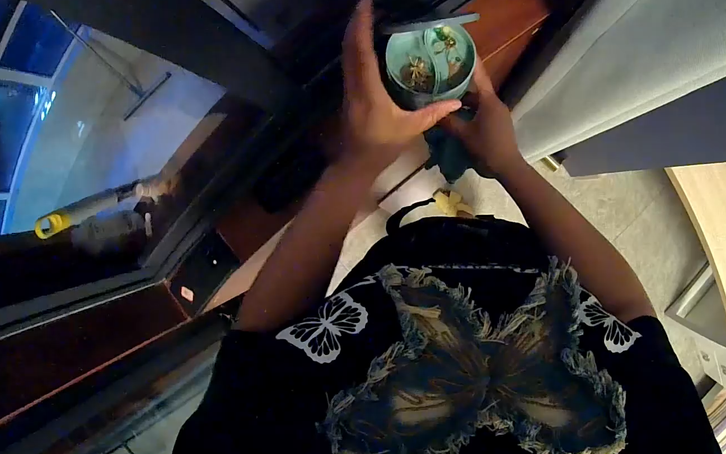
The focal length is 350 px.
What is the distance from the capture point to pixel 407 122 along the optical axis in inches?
12.55

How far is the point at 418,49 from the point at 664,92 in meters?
0.30

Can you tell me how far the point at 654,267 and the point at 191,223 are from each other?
5.947ft

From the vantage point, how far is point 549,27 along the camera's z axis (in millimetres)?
468

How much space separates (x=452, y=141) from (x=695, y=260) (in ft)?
5.62

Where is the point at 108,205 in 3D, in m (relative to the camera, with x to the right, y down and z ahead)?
(-0.423, -0.031, 0.454)

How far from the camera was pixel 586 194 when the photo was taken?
1.25 metres

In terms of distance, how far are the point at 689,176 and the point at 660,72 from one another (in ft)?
2.17

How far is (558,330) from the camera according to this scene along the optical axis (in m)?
0.18

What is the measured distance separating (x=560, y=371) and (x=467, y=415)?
64mm

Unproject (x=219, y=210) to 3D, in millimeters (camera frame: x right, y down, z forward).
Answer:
(-217, -24, 487)

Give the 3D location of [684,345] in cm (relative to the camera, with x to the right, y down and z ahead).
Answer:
(176.6, 69.6, 119.3)

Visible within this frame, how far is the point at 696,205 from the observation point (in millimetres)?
611

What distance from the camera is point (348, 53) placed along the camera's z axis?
292mm

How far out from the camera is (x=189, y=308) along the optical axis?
0.55m

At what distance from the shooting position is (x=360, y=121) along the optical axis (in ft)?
1.02

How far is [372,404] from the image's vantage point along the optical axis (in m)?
0.17
